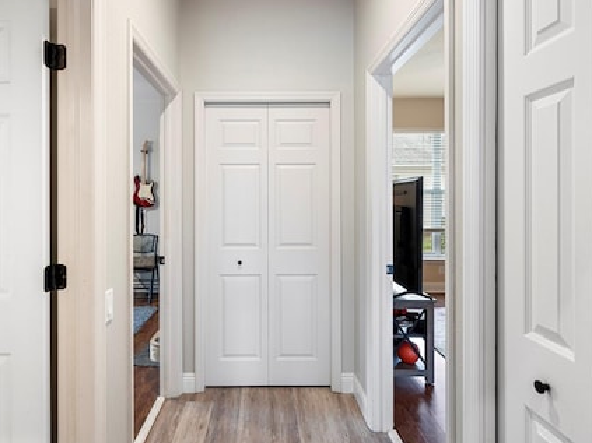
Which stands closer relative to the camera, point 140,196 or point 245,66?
point 245,66

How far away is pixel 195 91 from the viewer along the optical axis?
297cm

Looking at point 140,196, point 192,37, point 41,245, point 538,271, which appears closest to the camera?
point 538,271

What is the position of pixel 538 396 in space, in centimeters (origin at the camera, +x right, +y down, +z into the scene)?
(61, 44, 122)

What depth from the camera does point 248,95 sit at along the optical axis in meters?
2.99

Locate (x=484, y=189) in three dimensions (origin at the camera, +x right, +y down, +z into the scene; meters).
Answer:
(0.55, -0.10, 1.36)

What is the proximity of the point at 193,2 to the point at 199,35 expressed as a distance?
0.24 m

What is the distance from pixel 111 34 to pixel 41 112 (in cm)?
44

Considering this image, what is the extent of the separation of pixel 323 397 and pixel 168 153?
1.90 meters

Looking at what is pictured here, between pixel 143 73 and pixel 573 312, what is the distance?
2.14 m

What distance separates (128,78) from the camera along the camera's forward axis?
1854 mm

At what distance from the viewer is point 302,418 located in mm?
2769

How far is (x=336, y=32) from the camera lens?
3.03 m

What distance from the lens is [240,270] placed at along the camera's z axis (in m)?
3.14

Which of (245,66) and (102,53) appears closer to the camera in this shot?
(102,53)

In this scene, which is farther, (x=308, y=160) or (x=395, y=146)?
(x=395, y=146)

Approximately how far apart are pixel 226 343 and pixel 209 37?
2.10m

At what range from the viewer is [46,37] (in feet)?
4.68

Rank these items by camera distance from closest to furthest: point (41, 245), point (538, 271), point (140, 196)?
point (538, 271), point (41, 245), point (140, 196)

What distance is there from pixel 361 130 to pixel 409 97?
148 inches

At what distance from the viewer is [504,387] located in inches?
54.2

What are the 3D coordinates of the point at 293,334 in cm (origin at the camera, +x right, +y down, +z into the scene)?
(-3, 77, 319)

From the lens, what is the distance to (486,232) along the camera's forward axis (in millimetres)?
1371
